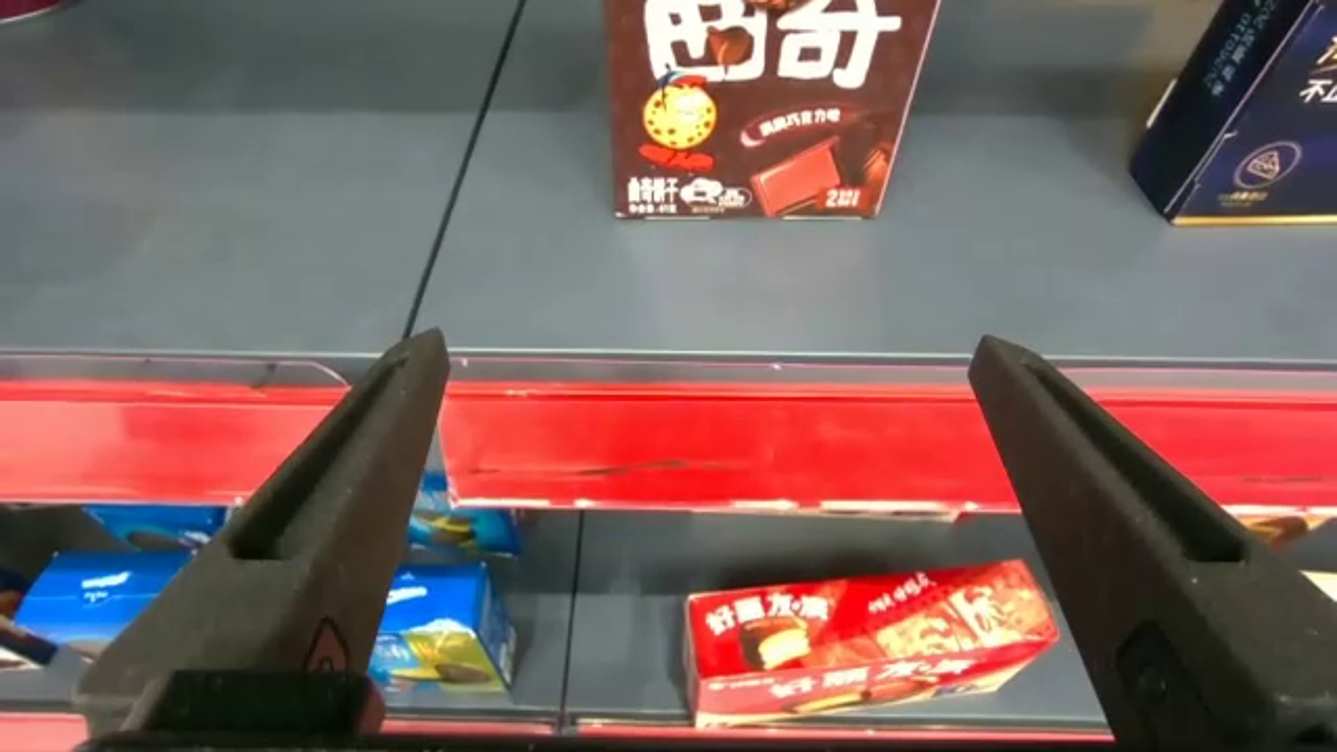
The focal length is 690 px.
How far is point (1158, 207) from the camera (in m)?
0.24
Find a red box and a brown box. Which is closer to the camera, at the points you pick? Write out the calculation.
Red box: pixel (805, 648), depth: about 44.1 cm
Brown box: pixel (763, 84), depth: about 19.9 cm
Comparison: 19.9 < 44.1
Closer: brown box
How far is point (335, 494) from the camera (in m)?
0.08
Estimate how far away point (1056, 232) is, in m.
0.23
